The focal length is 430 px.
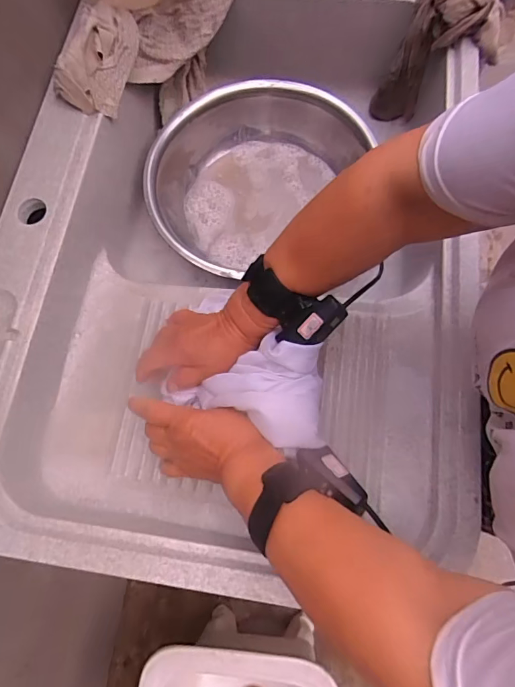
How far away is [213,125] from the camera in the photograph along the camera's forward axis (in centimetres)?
70.5

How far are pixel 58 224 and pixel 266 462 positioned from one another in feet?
1.226

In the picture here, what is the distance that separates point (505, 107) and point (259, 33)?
537 millimetres

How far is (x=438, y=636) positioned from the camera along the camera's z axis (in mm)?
229

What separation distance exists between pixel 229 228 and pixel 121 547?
483 millimetres

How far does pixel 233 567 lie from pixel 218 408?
0.143 metres

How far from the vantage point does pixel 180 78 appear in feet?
2.172

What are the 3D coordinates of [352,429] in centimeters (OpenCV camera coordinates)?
(10.2, 9.2, 45.9)

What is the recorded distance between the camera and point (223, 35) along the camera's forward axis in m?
0.631

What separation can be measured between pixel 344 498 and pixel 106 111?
552 millimetres

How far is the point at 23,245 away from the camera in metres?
0.497

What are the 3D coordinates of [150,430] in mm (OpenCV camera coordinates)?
(-105, 86, 430)

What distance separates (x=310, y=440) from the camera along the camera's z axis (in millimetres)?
390

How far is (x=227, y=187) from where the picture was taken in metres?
0.717

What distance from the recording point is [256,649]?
732 mm

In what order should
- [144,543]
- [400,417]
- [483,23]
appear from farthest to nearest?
[483,23]
[400,417]
[144,543]

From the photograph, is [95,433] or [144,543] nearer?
[144,543]

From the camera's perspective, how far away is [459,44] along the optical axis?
0.533 m

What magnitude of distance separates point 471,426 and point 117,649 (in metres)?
1.124

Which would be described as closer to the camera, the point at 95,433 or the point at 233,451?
the point at 233,451

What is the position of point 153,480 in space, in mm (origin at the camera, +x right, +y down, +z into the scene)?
(-117, 155, 493)

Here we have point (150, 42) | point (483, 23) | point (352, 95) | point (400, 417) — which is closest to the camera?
point (400, 417)

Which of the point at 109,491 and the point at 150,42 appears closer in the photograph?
the point at 109,491
